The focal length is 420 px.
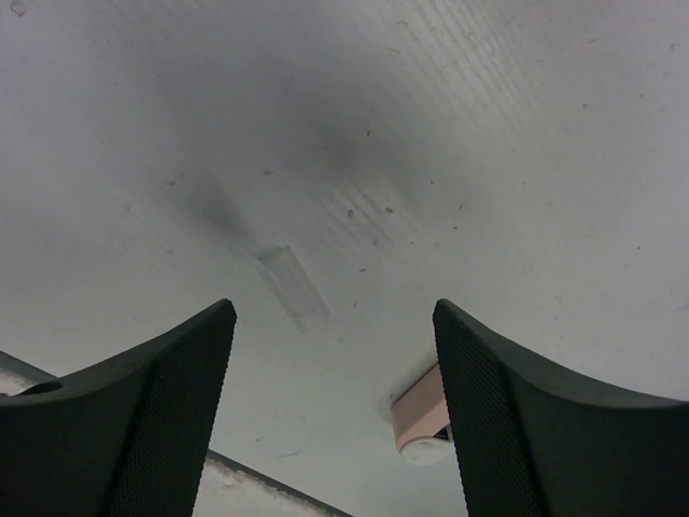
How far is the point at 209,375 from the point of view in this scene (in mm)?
126

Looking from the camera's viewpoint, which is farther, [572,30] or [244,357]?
[244,357]

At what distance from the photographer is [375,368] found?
0.23m

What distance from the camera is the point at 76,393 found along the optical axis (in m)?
0.07

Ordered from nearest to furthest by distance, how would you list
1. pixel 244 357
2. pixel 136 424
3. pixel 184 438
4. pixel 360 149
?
pixel 136 424, pixel 184 438, pixel 360 149, pixel 244 357

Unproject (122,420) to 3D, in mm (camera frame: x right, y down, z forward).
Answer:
(-44, 31, 80)

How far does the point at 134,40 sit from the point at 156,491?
13.0 cm

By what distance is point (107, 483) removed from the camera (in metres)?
0.07

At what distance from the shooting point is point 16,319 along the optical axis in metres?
0.19

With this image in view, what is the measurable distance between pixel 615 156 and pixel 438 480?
0.25m

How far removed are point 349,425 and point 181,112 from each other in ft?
0.65

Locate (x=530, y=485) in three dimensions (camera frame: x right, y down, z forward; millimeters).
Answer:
(32, 40, 74)

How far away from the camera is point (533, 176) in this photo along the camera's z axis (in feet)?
0.56

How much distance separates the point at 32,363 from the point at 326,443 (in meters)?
0.17

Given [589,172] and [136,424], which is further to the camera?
[589,172]

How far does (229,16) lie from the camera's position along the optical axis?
0.428ft

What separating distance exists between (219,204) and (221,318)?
5.1cm

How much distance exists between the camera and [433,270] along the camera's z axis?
7.63 inches

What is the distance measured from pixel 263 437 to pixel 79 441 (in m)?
0.20

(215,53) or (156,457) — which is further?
(215,53)

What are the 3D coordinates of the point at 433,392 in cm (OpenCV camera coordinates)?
(4.3, 6.9, 22.1)

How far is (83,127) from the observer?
0.479 feet

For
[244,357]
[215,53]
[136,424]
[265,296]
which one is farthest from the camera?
[244,357]
